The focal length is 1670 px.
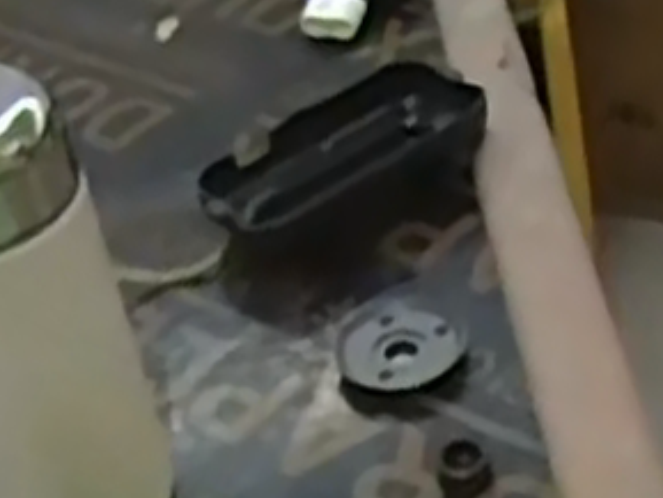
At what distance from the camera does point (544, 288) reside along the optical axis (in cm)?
56.2

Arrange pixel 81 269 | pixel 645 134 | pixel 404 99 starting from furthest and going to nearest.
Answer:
pixel 645 134
pixel 404 99
pixel 81 269

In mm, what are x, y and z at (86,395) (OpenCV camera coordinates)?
(-66, 39, 456)

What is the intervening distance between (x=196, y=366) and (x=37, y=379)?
0.115 m

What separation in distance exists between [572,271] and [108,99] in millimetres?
236

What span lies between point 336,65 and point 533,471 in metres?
0.254

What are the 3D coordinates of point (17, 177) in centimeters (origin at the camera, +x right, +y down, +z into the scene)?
(-8.0, -1.8, 43.0)

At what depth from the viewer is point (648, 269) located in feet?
5.962

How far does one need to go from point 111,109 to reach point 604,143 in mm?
1181

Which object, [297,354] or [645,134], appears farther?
[645,134]

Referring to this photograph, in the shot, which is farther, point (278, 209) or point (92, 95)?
point (92, 95)

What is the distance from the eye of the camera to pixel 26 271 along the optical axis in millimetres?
432

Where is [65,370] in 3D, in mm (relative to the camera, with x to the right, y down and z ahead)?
(-71, 32, 450)

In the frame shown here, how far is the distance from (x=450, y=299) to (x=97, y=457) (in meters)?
0.148

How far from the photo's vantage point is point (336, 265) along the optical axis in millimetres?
588

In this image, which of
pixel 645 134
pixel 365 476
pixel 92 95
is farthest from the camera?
pixel 645 134

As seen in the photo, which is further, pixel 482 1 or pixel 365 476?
pixel 482 1

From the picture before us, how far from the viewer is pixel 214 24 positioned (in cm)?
74.9

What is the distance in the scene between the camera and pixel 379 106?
2.113 ft

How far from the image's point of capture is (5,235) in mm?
430

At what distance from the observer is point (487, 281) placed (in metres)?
0.564

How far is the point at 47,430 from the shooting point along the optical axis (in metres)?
0.455

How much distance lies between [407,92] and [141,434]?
220mm
